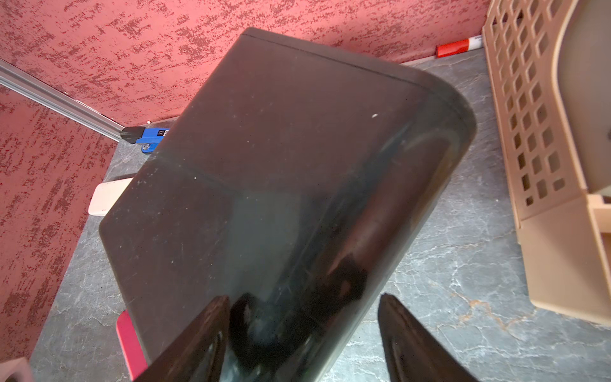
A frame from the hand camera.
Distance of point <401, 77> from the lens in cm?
10.7 centimeters
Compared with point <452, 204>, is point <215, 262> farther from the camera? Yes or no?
no
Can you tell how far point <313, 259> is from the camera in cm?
9.1 centimeters
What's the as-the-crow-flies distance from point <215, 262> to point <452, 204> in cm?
25.1 centimeters
